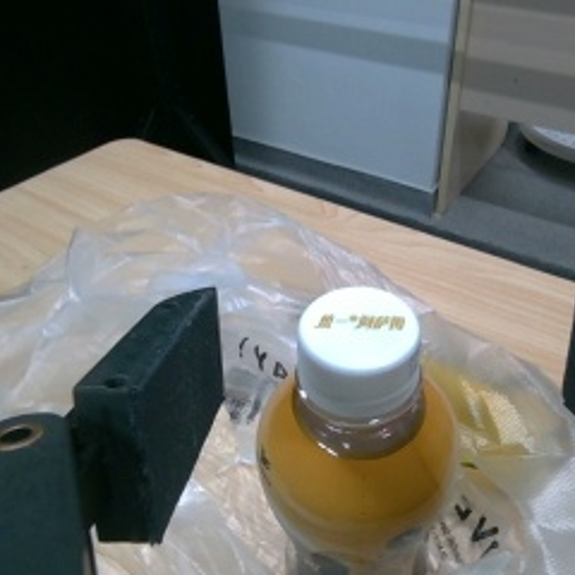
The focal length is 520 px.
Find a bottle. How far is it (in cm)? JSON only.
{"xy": [358, 463], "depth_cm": 13.0}
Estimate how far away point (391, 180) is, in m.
1.55
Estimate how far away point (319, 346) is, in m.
0.12
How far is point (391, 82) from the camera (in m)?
1.37
